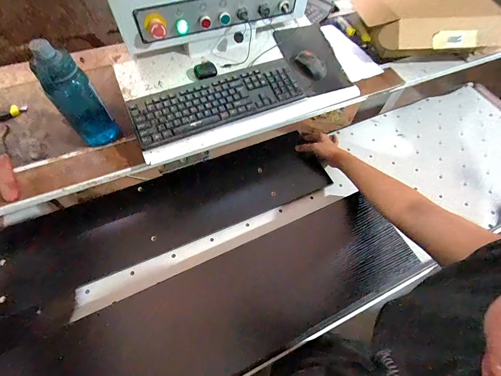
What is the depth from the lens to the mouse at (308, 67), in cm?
71.1
